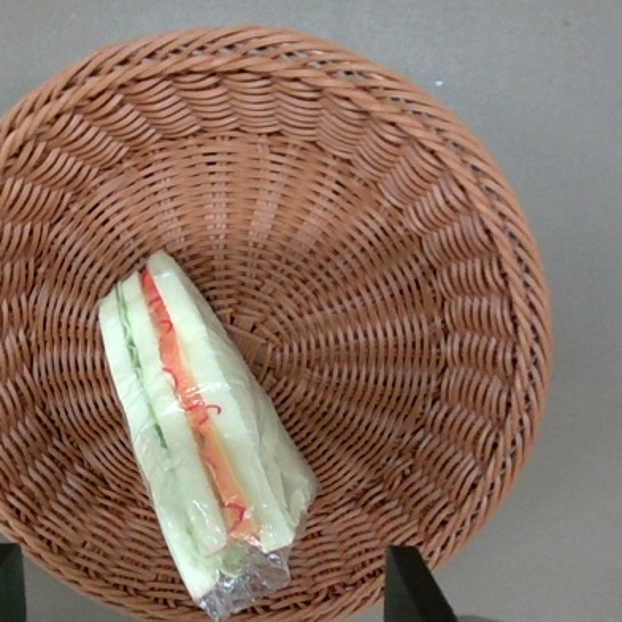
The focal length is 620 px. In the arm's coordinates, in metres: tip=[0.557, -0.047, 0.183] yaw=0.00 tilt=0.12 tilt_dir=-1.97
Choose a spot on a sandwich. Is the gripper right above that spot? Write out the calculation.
Sandwich: at (202, 433)
Spot straight below the gripper: (234, 427)
Gap right in the picture ~ -0.013 m
Gap up in the picture ~ -0.003 m
Picture right, in the arm's axes = (cos(yaw), sin(yaw)) = (cos(0.00), sin(0.00)) = (1.000, 0.000)
Picture up, in the arm's axes = (-sin(yaw), cos(yaw)) = (0.000, 1.000)
Move = gap right * picture right + gap up * picture up = -0.013 * (1.000, 0.000) + (-0.003) * (0.000, 1.000) = (-0.013, -0.003) m
Goal = tip + move = (0.557, -0.047) + (-0.013, -0.003) = (0.544, -0.050) m
Length of the move = sqrt((-0.013)**2 + (-0.003)**2) = 0.013 m
Lined up (within 0.02 m)? 0.013 < 0.02, so yes
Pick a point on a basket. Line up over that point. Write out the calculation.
Basket: at (411, 176)
Spot straight below the gripper: (234, 427)
Gap right in the picture ~ 0.077 m
Gap up in the picture ~ 0.097 m
Picture right, in the arm's axes = (cos(yaw), sin(yaw)) = (cos(0.00), sin(0.00)) = (1.000, 0.000)
Picture up, in the arm's axes = (-sin(yaw), cos(yaw)) = (0.000, 1.000)
Move = gap right * picture right + gap up * picture up = 0.077 * (1.000, 0.000) + 0.097 * (0.000, 1.000) = (0.077, 0.097) m
Goal = tip + move = (0.557, -0.047) + (0.077, 0.097) = (0.634, 0.050) m
Length of the move = sqrt(0.077**2 + 0.097**2) = 0.124 m
Lined up before moving (within 0.02 m)? 0.124 >= 0.02, so no
